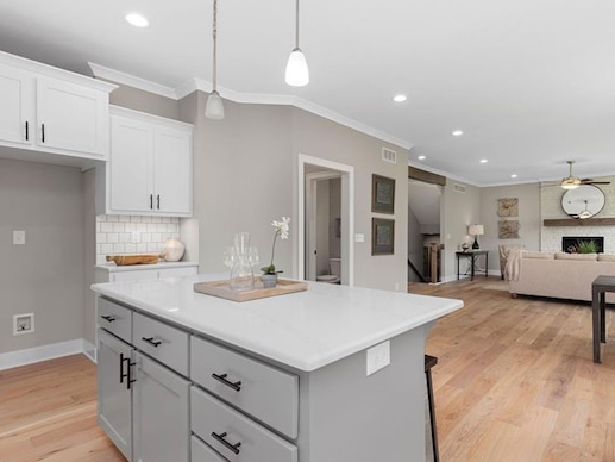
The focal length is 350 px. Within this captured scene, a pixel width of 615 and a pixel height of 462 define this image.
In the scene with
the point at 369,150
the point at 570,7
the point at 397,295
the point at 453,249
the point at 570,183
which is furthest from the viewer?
the point at 453,249

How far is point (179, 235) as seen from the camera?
3.81 meters

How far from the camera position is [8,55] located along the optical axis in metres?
2.66

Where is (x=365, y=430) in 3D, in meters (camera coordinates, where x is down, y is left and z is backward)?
(0.63, -0.19, -1.10)

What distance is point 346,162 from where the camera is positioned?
4.74 m

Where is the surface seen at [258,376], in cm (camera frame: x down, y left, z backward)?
(41, 14, -101)

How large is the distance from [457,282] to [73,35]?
8.33m

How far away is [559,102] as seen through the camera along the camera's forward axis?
391cm

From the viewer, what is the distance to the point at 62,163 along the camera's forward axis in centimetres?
339

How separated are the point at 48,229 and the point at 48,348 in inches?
43.4

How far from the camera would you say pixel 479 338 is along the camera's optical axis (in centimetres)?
384

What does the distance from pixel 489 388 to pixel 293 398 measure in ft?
7.59

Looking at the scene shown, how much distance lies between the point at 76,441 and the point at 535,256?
665 cm

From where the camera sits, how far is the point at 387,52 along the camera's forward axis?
9.64 feet

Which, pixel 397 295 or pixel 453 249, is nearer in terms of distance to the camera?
pixel 397 295

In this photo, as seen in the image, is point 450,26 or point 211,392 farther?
point 450,26

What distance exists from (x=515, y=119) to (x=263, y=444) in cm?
498

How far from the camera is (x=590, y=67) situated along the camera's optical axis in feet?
10.0

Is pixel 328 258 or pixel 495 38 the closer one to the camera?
pixel 495 38

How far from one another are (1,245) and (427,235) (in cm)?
867

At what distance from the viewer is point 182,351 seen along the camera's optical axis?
1325 millimetres

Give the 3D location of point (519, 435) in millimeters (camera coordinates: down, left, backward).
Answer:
(1190, -1236, -1966)

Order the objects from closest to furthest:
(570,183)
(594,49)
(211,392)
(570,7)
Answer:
(211,392)
(570,7)
(594,49)
(570,183)
